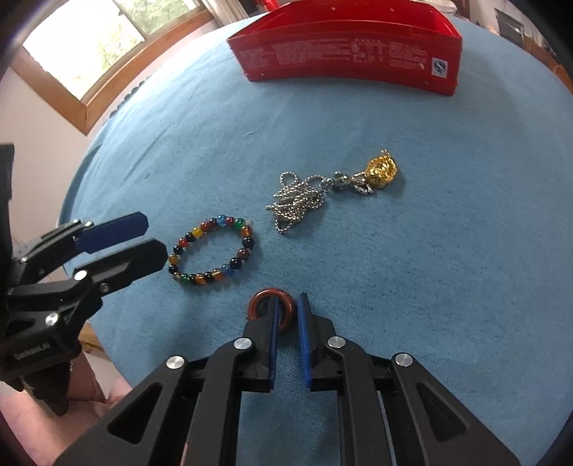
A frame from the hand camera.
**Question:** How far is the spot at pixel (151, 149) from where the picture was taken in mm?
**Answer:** 242 mm

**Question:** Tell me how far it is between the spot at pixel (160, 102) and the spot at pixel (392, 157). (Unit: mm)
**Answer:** 418 mm

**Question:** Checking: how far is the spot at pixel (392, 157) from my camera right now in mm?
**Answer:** 132 mm

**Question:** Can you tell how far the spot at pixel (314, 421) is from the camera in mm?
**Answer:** 98 mm

